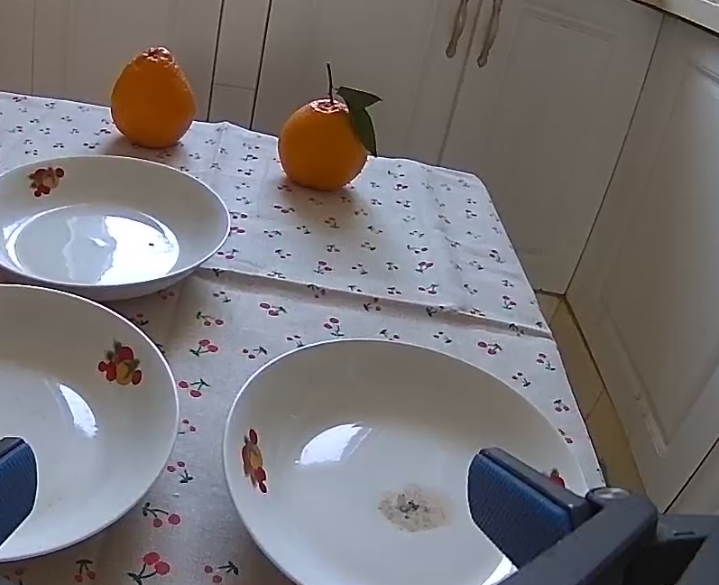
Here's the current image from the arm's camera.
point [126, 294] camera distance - 0.384 metres
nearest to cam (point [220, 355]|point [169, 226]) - point [220, 355]
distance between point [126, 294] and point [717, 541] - 0.362 metres
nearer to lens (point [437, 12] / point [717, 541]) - point [717, 541]
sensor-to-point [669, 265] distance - 1.103 metres
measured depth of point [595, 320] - 1.354 metres
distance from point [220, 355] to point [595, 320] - 1.128 metres
